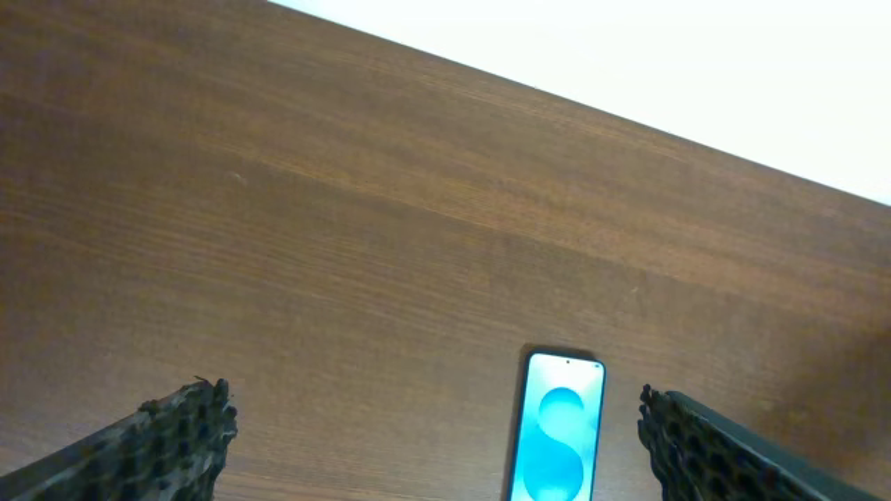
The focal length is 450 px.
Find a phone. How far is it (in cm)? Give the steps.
Position in the image: (564, 377)
Opposite edges: (517, 424), (598, 434)
Size in pixels = sqrt((598 - 517)^2 + (434 - 424)^2) = 82 px
True size: about 7.7 cm
Distance from the camera = focal length * true size / size in pixels = 450 * 7.7 / 82 = 42.3 cm
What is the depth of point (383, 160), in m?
0.414
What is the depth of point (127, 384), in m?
0.351
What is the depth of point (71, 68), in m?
0.373
